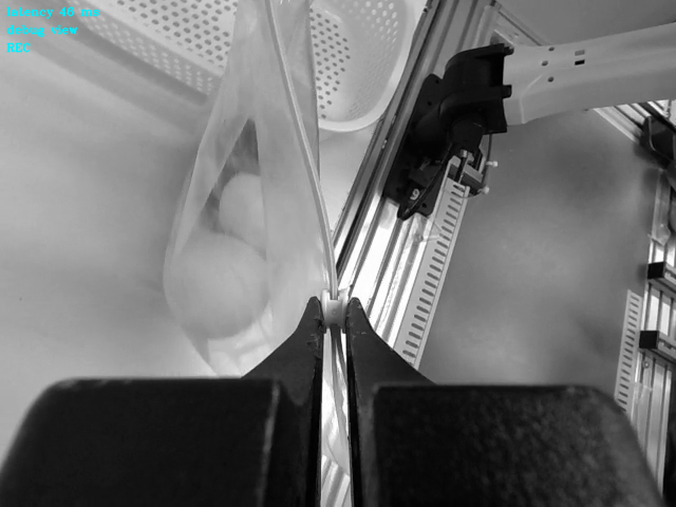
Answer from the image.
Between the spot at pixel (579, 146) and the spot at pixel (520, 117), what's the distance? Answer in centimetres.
33.4
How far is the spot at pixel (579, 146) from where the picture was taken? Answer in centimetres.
67.2
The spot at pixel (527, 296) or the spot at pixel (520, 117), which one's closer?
spot at pixel (520, 117)
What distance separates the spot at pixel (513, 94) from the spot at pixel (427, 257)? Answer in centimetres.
20.7
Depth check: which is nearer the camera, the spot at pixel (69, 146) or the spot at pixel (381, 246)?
spot at pixel (69, 146)
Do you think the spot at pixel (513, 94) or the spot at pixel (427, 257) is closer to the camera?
spot at pixel (513, 94)
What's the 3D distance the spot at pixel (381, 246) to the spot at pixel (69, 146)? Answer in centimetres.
33.2
